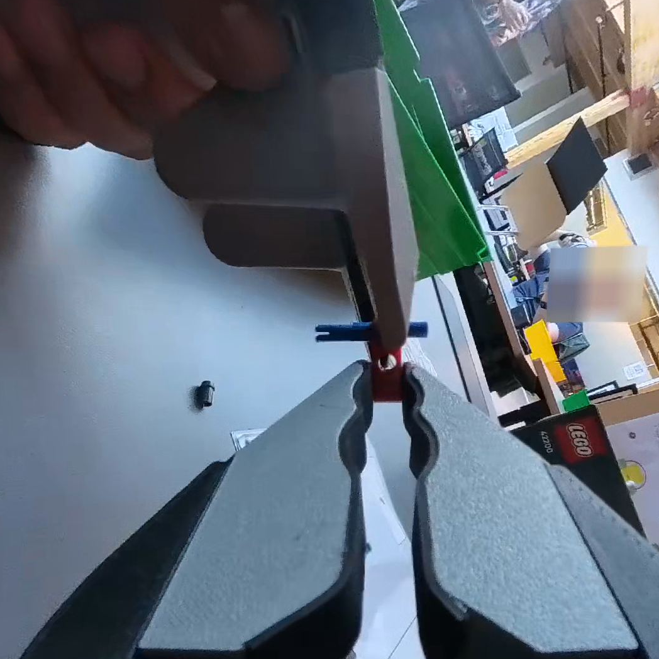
**Question:** What's the camera depth reading for pixel x=469, y=558 (millimeters)? Tell me briefly.
**Answer:** 69 mm from the camera.

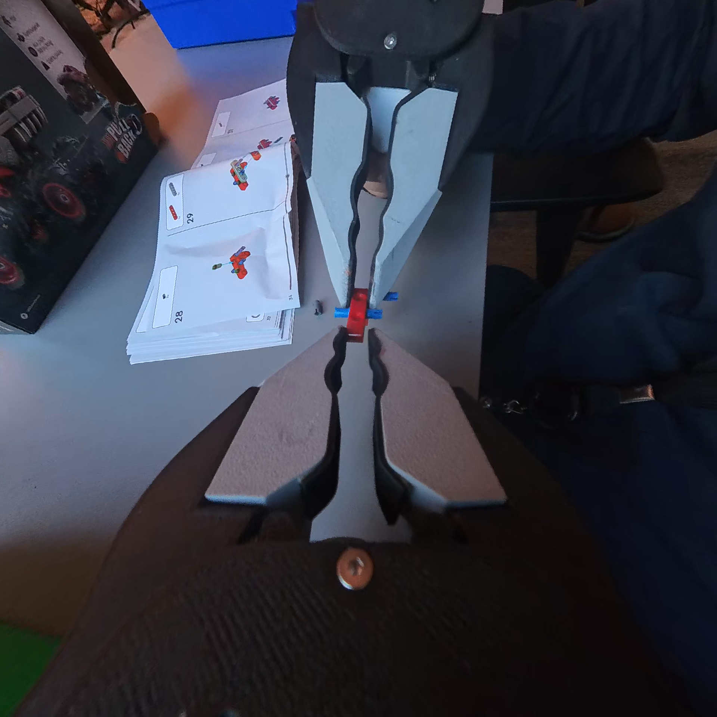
**Question:** What's the camera depth reading for pixel x=14, y=466 (millimeters)? Tell me briefly.
**Answer:** 203 mm from the camera.

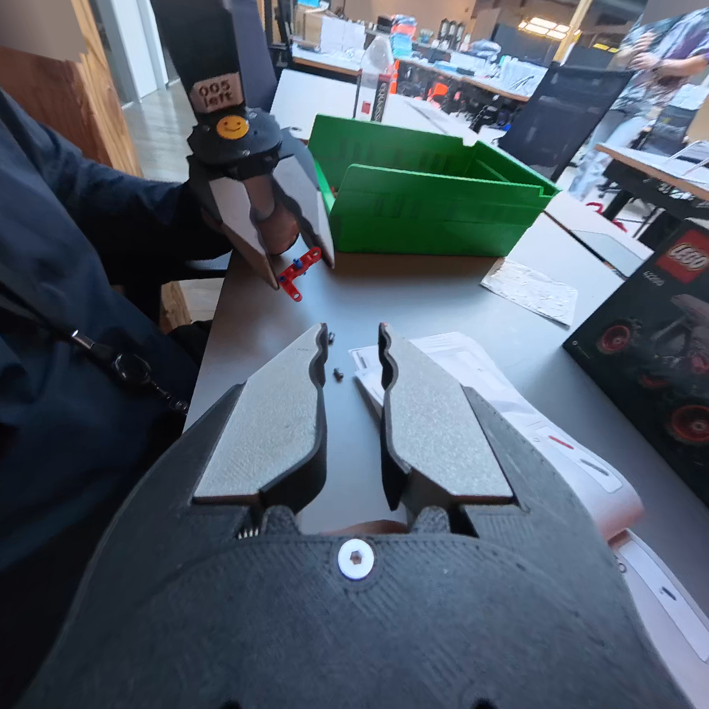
**Question:** What's the camera depth reading for pixel x=521, y=402 (millimeters)? Tell me briefly.
**Answer:** 252 mm from the camera.

